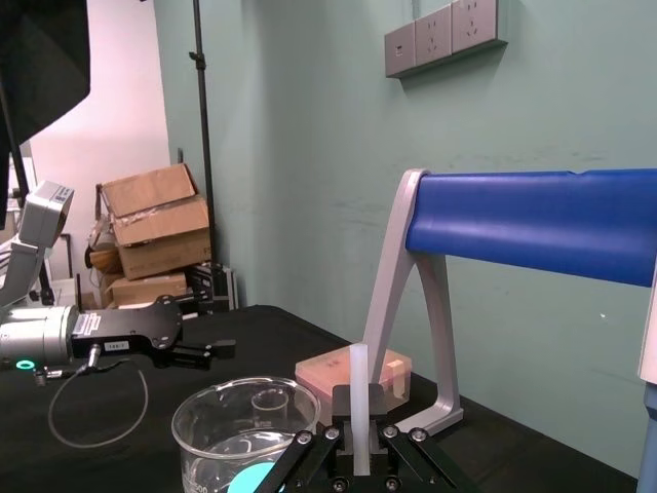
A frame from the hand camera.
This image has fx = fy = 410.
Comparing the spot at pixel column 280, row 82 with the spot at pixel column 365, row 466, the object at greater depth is the spot at pixel column 280, row 82.
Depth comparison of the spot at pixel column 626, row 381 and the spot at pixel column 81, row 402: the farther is the spot at pixel column 626, row 381.
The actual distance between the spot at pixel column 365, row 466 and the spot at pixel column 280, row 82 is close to 130.5 cm.
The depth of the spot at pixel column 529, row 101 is 65.0 cm.
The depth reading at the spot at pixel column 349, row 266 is 110.6 cm.
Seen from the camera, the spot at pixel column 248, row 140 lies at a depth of 152.1 cm.
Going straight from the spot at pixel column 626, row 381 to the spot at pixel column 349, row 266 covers 66.4 cm.
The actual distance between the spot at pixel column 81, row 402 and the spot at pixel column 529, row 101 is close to 78.0 cm.
